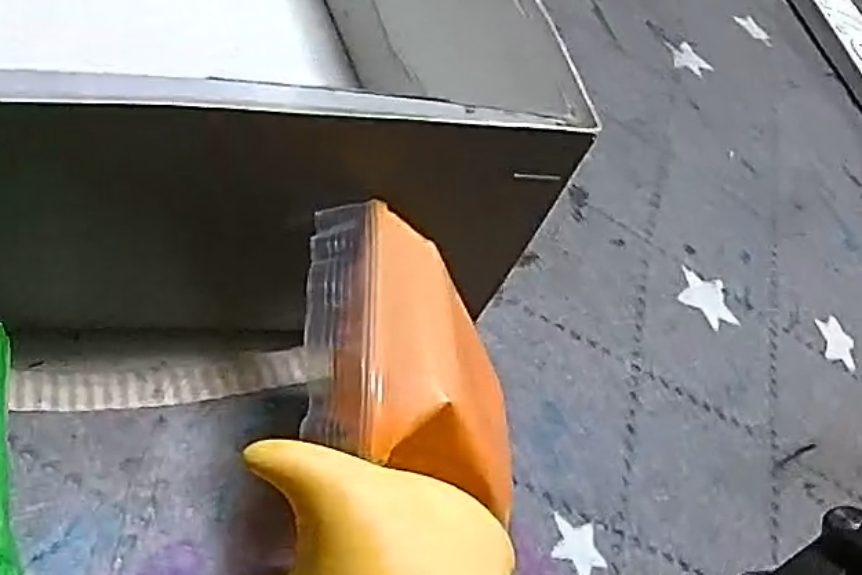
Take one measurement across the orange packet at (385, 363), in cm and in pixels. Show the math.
Physical size ≈ 3.7 cm
Endpoints: (306, 361), (493, 366)
Size in pixels = √((493 − 306)² + (366 − 361)²) = 187 px
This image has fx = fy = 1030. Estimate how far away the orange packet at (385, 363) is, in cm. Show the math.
Distance from the camera = focal length × physical size / size in pixels = 1030 × 3.7 / 187 = 20.4 cm
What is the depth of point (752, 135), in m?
0.40
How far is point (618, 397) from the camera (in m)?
0.28
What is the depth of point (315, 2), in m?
0.32
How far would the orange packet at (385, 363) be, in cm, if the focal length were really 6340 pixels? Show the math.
Distance from the camera = focal length × physical size / size in pixels = 6340 × 3.7 / 187 = 125.4 cm
